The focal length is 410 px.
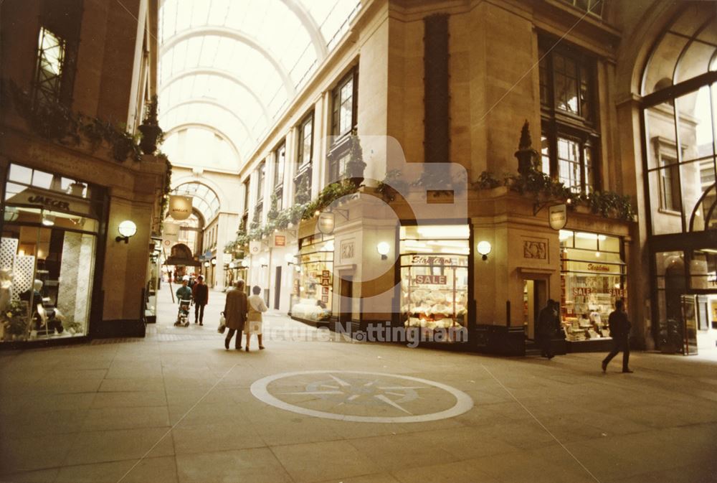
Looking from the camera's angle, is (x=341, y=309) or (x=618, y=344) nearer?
(x=618, y=344)

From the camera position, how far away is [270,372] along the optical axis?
8023mm

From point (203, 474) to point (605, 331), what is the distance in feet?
52.0

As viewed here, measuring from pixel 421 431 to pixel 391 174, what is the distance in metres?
10.0

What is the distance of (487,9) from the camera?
1412cm

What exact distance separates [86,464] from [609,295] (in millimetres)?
17140

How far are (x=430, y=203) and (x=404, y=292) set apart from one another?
3.10 meters

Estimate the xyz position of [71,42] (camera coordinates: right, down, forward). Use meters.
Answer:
(-7.60, -5.26, 10.83)

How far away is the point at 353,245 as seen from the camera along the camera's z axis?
14695mm

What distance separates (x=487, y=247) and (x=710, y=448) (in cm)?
822

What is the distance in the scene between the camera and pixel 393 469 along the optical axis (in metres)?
3.97

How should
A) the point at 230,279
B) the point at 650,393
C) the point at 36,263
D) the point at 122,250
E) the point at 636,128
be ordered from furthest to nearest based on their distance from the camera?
the point at 230,279 → the point at 636,128 → the point at 122,250 → the point at 36,263 → the point at 650,393

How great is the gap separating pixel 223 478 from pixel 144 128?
37.7 feet

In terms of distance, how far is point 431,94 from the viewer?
14.8 m

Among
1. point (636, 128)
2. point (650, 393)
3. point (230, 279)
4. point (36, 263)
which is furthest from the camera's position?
point (230, 279)

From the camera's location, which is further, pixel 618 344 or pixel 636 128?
pixel 636 128

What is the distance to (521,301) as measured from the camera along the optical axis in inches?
503

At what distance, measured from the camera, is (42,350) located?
9156 millimetres

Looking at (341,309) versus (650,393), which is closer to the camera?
(650,393)

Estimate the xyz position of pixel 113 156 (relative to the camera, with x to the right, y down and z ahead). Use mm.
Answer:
(-6678, -2307, 11156)

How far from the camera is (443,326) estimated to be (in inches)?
523

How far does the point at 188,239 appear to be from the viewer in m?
75.1

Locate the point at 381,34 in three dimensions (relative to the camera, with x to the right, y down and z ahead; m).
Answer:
(0.89, -7.88, 15.55)
